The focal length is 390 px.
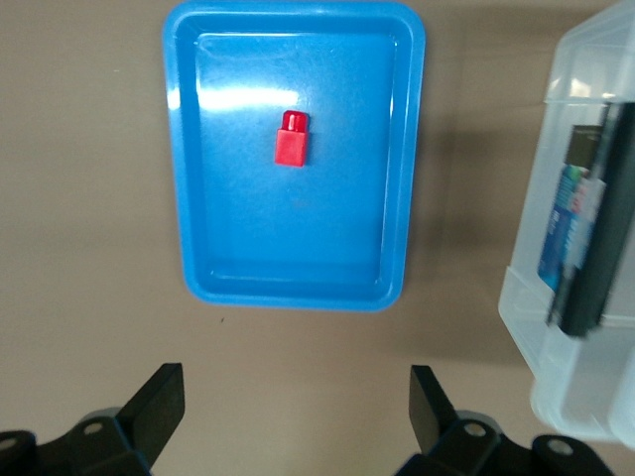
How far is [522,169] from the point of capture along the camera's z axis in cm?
43.7

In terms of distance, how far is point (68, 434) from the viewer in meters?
0.103

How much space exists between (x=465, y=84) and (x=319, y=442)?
523 mm

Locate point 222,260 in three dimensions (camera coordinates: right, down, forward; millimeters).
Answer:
(-124, 23, 489)

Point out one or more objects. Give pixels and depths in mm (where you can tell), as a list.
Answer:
- black latch bar (595, 248): 287 mm
- blue tray (295, 297): 473 mm
- clear box (584, 398)

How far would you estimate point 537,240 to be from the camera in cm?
40.9

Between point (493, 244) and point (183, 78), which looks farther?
point (493, 244)

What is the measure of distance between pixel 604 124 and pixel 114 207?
50.3 centimetres

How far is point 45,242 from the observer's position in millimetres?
494

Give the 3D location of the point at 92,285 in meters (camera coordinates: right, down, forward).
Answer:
(-0.304, 0.057, 0.510)

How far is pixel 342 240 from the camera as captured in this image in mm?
474

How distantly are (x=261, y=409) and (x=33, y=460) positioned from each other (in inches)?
19.69

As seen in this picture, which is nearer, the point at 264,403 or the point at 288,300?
the point at 288,300

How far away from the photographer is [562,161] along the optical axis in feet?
1.199

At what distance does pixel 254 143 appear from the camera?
0.442 meters

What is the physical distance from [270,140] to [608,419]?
42.3 cm

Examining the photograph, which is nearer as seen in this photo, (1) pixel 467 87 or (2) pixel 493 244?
(1) pixel 467 87

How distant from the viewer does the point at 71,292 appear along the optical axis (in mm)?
515
